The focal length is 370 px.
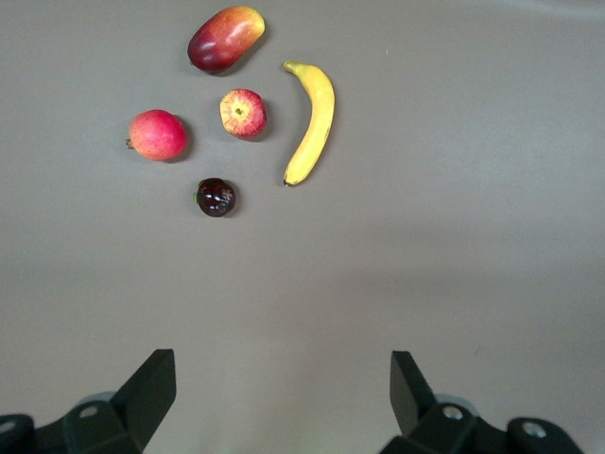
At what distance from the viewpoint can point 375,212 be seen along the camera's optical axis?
60.6 cm

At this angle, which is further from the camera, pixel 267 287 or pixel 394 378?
pixel 267 287

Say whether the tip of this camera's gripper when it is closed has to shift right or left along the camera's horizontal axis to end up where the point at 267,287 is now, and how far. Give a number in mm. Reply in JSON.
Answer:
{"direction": "left", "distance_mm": 55}

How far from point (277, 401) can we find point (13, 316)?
0.480 m

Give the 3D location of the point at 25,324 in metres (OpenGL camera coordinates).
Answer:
(-0.484, -0.162, -0.628)

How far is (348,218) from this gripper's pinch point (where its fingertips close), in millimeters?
458

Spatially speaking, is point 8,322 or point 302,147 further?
point 8,322

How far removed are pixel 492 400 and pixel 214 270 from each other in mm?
546

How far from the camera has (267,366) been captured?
64.1 cm

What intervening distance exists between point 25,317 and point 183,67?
0.502 m

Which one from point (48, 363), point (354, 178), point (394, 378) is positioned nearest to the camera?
point (394, 378)

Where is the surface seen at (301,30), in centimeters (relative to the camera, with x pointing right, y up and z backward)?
(-0.7, 31.3, -56.8)

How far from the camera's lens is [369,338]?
635 mm

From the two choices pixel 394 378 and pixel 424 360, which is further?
pixel 424 360

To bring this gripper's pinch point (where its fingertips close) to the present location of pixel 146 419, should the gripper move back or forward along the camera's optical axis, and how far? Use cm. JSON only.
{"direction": "back", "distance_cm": 3.9}

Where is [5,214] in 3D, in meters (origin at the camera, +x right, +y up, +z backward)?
(-0.498, 0.028, -0.602)

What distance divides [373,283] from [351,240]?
8.3 cm

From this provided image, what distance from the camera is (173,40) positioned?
568mm

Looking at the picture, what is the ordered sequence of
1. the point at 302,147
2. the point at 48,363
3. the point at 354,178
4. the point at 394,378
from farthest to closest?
the point at 48,363
the point at 354,178
the point at 302,147
the point at 394,378

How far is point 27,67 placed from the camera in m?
0.571

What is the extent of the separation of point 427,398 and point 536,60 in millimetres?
649

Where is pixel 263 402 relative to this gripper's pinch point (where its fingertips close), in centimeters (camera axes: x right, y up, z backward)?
(-6.5, -24.3, -48.6)

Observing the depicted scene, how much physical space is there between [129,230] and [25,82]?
0.916ft

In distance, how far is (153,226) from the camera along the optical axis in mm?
608

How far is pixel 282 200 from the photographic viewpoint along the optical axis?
0.603 meters

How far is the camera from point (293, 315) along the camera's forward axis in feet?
2.063

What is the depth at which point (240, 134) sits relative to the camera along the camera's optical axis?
0.537m
